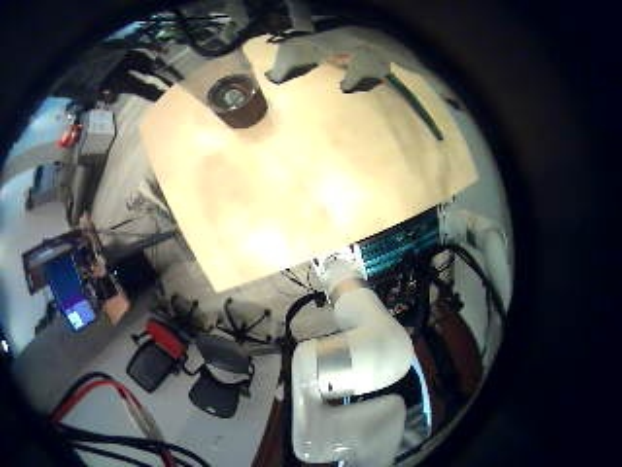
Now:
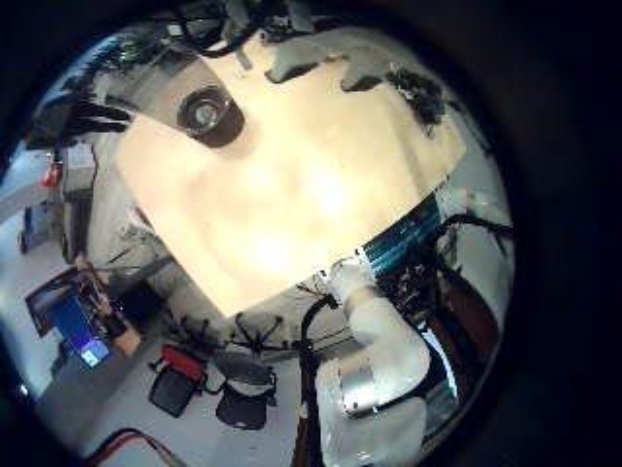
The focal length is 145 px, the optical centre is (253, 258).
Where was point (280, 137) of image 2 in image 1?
[297, 128]
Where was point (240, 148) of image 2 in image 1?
[258, 133]
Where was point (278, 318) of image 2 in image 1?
[267, 311]
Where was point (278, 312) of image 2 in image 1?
[268, 304]
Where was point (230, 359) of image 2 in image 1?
[212, 341]
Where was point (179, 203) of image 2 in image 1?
[193, 173]
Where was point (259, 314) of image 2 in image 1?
[248, 303]
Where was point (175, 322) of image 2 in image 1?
[166, 298]
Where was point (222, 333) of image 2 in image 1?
[209, 318]
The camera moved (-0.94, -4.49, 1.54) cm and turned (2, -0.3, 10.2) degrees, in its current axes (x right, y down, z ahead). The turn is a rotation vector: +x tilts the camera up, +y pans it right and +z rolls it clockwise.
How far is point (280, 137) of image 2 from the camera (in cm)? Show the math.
Match in image 1: (297, 128)
Lens distortion: too large to triangulate
Estimated depth ≈ 24.4 cm
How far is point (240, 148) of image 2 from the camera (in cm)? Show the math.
Match in image 1: (258, 133)
Lens distortion: too large to triangulate
Estimated depth ≈ 27.0 cm
